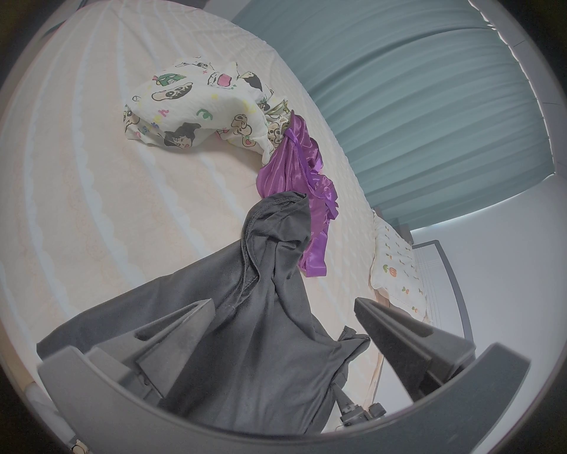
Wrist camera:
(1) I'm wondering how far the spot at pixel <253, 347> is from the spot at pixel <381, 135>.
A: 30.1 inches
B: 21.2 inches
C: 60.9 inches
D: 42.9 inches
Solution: C
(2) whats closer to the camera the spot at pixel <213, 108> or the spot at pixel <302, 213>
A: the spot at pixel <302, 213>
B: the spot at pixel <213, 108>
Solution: B
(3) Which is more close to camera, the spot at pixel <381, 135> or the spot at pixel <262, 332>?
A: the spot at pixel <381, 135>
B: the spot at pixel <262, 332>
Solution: B
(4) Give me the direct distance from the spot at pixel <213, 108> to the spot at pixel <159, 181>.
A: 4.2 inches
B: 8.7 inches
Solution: A
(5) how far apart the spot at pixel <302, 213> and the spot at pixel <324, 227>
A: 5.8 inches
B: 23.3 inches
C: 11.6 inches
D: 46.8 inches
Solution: A
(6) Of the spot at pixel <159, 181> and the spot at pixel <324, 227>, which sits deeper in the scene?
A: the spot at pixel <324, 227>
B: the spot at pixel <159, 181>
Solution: A
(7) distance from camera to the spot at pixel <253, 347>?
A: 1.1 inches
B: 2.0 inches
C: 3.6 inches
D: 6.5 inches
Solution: D
